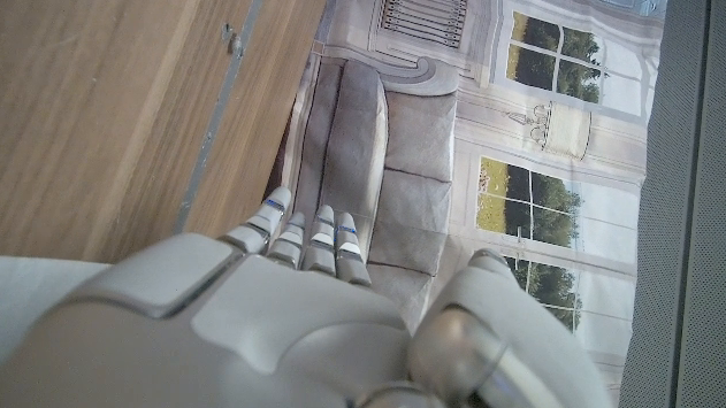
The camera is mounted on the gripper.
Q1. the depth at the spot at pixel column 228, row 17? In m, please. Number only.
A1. 0.234

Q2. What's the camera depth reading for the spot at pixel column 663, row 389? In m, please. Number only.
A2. 0.981

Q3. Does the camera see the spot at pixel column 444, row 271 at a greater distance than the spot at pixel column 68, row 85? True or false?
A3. True

